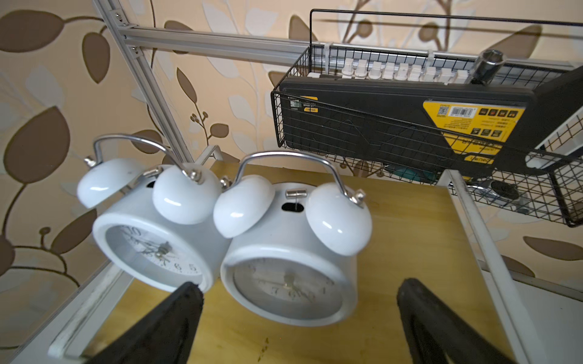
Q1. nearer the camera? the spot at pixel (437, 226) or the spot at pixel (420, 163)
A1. The spot at pixel (437, 226) is nearer the lens.

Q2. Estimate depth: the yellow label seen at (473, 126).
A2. About 7.9 in from the camera.

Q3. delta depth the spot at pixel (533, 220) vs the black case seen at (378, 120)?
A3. 7.4 in, approximately.

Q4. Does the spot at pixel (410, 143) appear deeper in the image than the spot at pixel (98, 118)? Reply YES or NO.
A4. NO

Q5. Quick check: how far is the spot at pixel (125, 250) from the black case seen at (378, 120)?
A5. That's roughly 9.9 in.

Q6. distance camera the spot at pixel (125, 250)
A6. That's 5.7 in.

